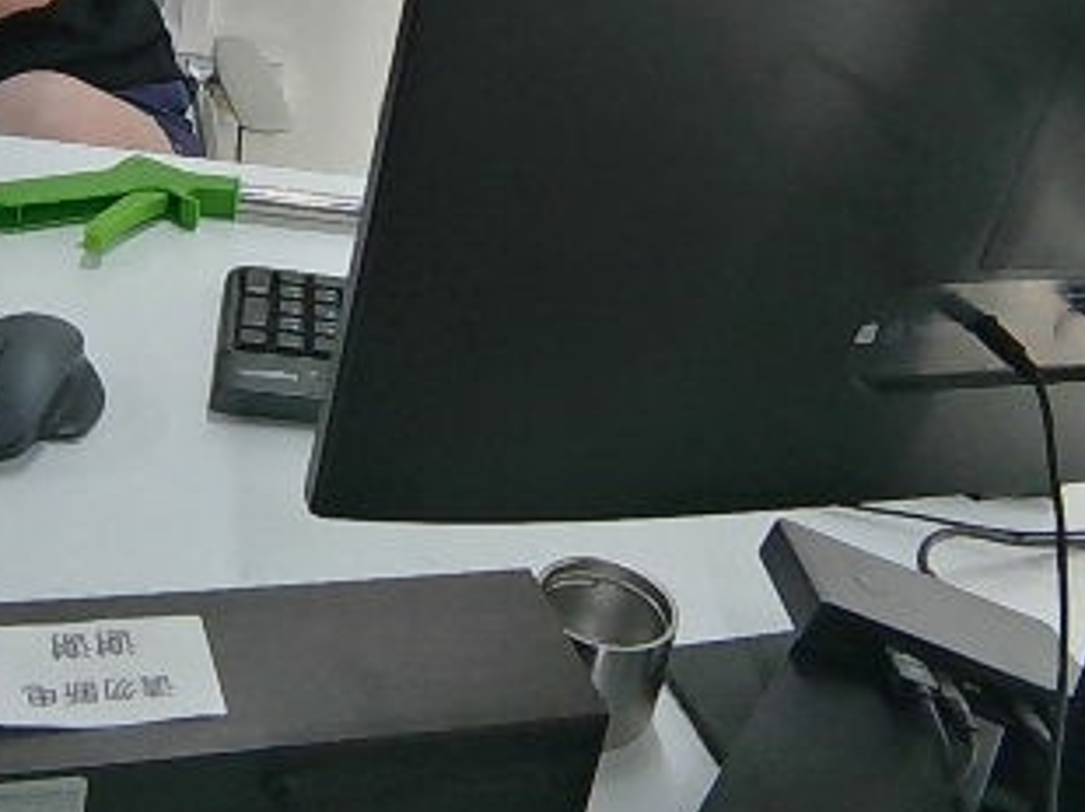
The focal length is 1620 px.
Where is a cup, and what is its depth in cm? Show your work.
Pixel: (617, 614)
Edge pixels: (592, 559), (654, 711)
Apparent span = √((654 − 592)² + (711 − 559)²) = 164 px
Actual span ≈ 6.3 cm
Depth = focal length × actual span ÷ apparent span = 1620 × 6.3 ÷ 164 = 62.2 cm
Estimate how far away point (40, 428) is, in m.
0.739
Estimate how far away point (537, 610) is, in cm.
58.9
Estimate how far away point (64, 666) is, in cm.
52.2
